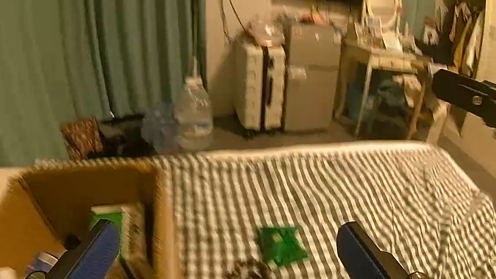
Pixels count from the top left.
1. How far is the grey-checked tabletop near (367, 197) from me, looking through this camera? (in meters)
approximately 0.457 meters
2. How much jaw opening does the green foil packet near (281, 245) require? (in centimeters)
approximately 6.0 centimeters
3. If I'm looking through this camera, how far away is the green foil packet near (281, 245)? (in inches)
approximately 14.2 inches
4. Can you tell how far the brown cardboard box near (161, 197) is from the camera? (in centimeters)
approximately 27.4 centimeters
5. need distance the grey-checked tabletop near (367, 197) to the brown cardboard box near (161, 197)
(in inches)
approximately 15.4 inches
